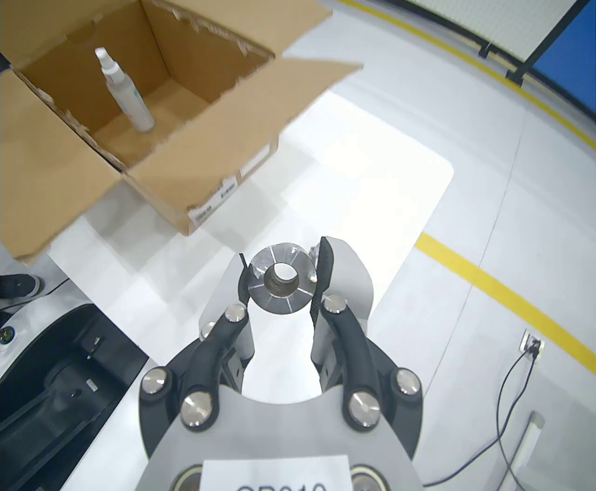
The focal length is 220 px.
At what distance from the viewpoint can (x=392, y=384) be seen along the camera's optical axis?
69 mm

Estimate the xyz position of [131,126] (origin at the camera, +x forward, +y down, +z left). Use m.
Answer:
(0.427, -0.239, 0.312)

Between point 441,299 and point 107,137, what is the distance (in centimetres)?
120.0

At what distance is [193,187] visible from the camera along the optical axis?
209mm

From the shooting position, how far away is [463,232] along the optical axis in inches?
43.73

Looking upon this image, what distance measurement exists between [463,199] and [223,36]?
136.2 centimetres

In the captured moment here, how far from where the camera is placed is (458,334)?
0.891 metres

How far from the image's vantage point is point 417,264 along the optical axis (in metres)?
0.975

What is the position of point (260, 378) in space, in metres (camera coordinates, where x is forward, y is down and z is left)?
(0.315, 0.182, 0.040)

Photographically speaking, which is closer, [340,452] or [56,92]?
[340,452]

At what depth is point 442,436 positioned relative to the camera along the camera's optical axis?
2.547 feet

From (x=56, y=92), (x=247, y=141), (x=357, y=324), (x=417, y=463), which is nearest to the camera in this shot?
(x=357, y=324)

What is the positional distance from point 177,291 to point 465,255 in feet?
4.144

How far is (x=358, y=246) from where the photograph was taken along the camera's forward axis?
373mm

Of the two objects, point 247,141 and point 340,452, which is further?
point 247,141

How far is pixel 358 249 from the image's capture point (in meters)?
0.371

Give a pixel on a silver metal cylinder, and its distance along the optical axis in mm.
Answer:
(298, 290), 111 mm

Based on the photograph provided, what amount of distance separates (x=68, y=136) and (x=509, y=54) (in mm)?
2523
